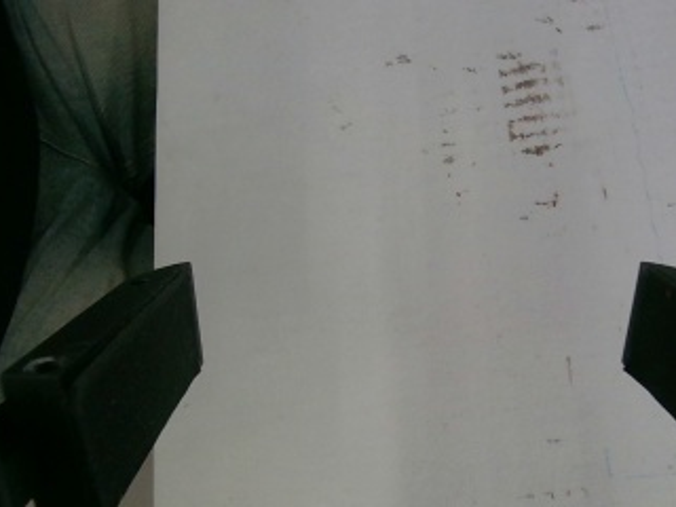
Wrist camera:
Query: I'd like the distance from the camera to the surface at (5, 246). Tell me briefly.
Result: The distance between the lens and the surface at (5, 246) is 38.6 cm.
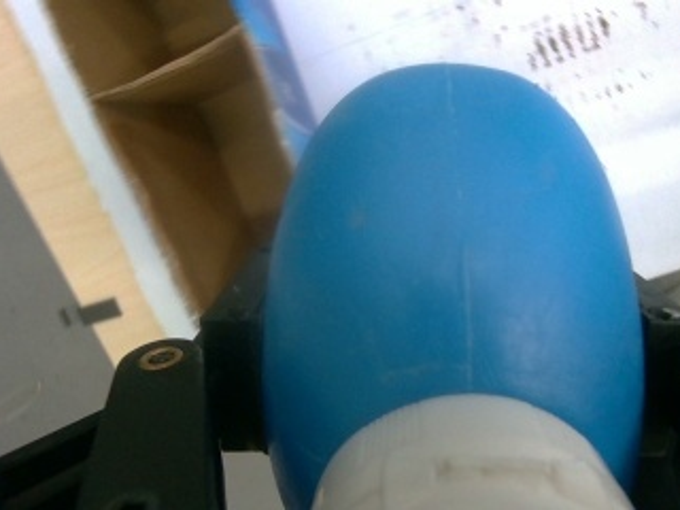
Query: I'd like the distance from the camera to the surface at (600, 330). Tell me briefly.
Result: The distance between the lens and the surface at (600, 330) is 6.6 cm.
